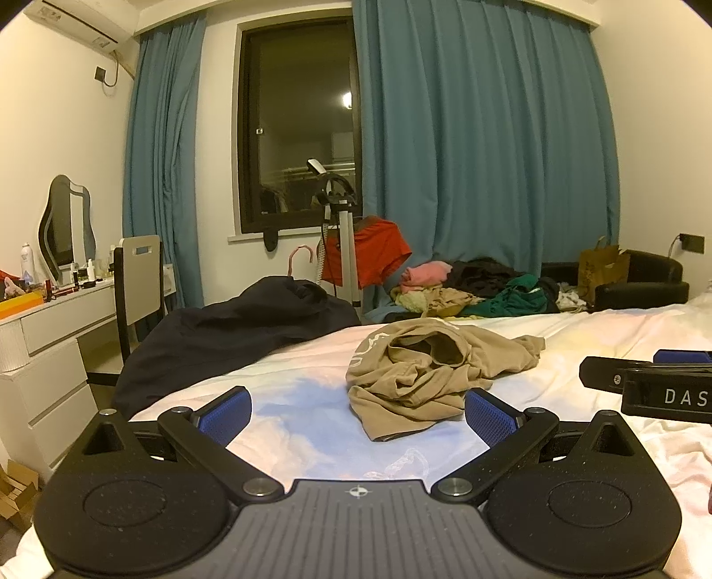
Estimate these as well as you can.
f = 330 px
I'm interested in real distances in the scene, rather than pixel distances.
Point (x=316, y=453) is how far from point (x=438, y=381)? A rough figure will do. roughly 0.20 metres
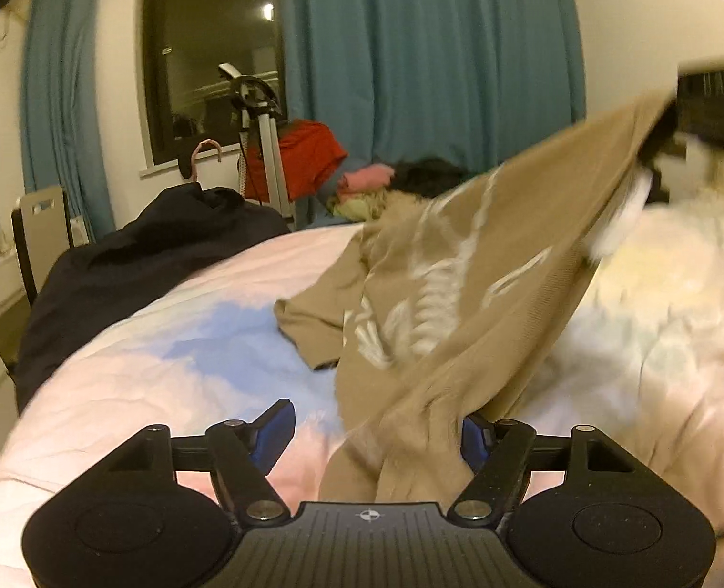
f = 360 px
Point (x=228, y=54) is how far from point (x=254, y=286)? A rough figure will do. roughly 1.64 metres
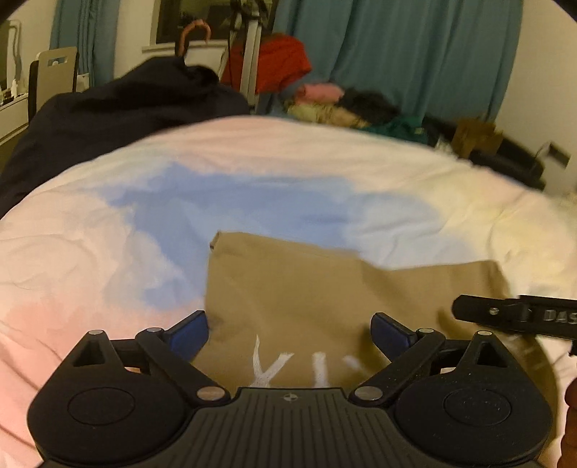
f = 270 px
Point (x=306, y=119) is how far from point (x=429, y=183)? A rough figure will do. roughly 0.89 metres
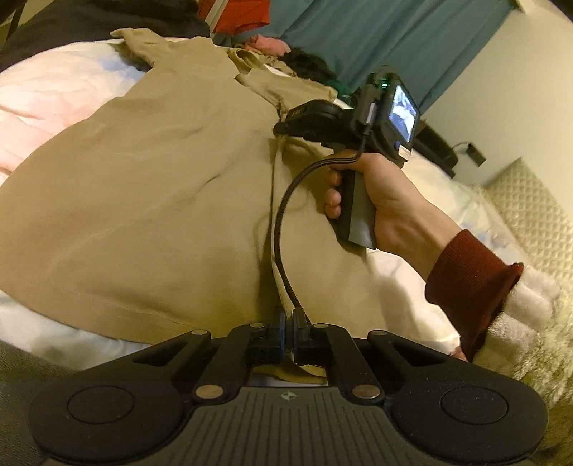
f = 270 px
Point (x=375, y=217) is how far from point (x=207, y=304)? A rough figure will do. roughly 0.18 metres
